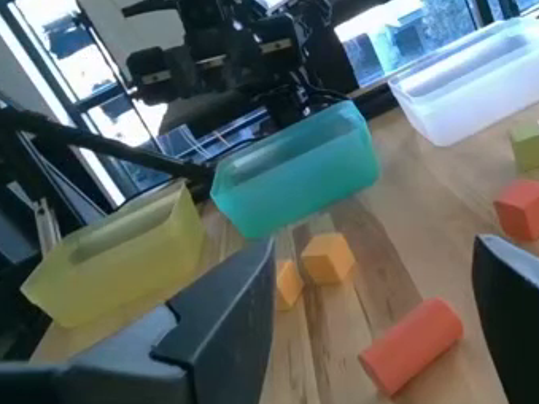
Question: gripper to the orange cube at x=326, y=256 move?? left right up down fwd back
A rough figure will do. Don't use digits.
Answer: Fourteen millimetres left; one hundred sixty-three millimetres down; two hundred seventy-eight millimetres forward.

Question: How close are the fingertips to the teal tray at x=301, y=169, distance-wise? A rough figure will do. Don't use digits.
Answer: Four hundred forty-three millimetres.

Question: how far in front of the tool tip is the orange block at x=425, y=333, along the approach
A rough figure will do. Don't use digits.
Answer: One hundred fifty-eight millimetres.

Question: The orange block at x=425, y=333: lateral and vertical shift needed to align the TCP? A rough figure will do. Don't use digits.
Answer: Forty-six millimetres right; one hundred forty-five millimetres down.

